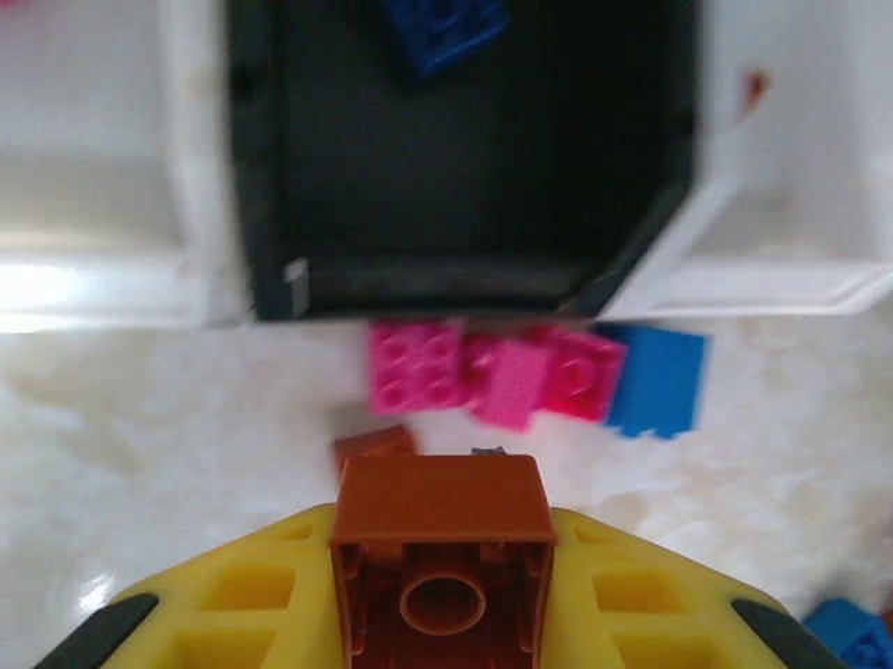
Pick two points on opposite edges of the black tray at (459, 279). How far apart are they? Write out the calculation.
True size ~ 11.7 cm
Edge pixels: (230, 160), (694, 160)
Apparent size = 694 - 230 = 464 px
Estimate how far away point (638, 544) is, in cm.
7.8
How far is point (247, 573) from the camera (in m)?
0.070
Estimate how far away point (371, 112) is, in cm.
19.6
